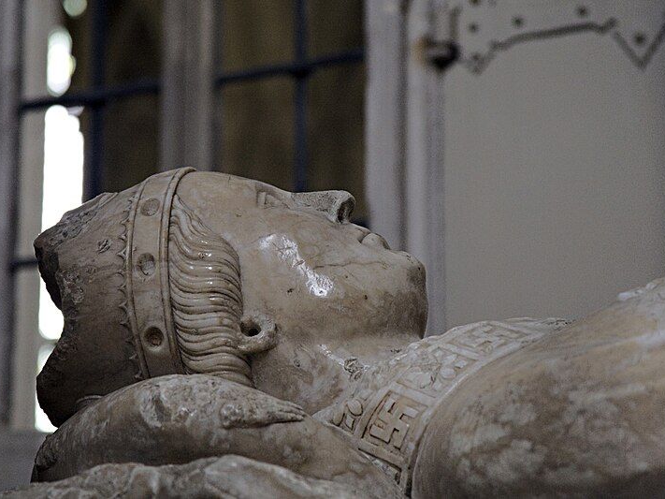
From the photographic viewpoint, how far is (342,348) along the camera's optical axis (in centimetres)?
393

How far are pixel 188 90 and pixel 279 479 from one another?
549cm

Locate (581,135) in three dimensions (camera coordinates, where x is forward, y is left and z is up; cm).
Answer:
(655, -82, 38)

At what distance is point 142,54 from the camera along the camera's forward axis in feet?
43.8

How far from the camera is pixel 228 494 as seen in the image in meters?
3.09

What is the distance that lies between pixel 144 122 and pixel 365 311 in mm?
8794

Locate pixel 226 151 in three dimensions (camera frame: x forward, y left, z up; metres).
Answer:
(11.96, 0.64, 0.59)

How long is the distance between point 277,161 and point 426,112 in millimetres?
5271

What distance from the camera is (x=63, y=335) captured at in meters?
4.07

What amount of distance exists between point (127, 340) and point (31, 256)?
4761mm

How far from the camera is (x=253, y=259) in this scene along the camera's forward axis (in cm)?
400

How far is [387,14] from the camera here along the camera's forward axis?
24.5 feet

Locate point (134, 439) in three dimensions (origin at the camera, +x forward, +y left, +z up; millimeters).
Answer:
(3439, 345, -330)

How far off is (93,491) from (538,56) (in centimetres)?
387

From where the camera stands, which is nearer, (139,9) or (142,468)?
(142,468)

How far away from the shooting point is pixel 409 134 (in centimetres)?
722

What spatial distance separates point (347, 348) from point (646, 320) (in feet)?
2.84

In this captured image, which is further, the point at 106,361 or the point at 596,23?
the point at 596,23

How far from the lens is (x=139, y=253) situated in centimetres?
397

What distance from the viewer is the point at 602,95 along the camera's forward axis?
6.56 meters

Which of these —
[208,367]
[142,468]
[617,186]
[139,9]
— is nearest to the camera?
[142,468]

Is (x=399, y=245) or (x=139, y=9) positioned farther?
(x=139, y=9)

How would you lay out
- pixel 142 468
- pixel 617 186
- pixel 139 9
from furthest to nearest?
1. pixel 139 9
2. pixel 617 186
3. pixel 142 468
